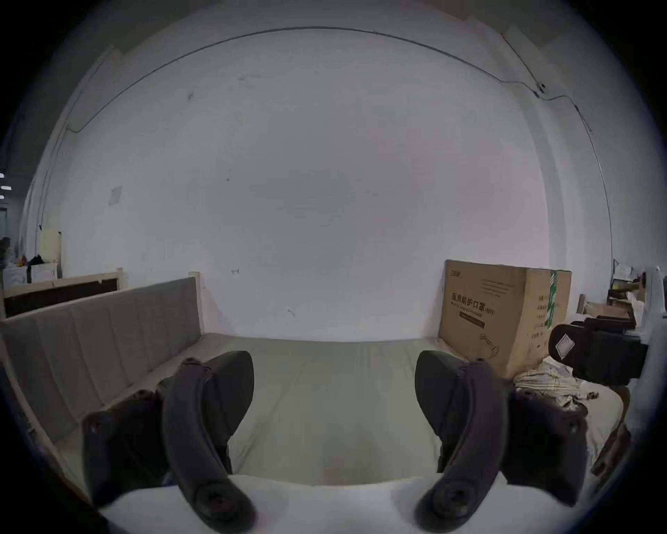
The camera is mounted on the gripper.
Q: What depth does the camera see the spot at pixel (228, 227) at? Give it in inches. Number only.
A: 40.4
Q: How much farther away does the spot at pixel (340, 301) sit than the spot at pixel (402, 434)? Give it in inches. Number only.
A: 26.9
Q: Taking 20 in as the threshold, is the spot at pixel (397, 158) beyond it from the camera? Yes or no?
A: yes
Q: Between the spot at pixel (418, 320) and the spot at pixel (397, 158), how far is it? Give it in inches. Number only.
A: 39.5
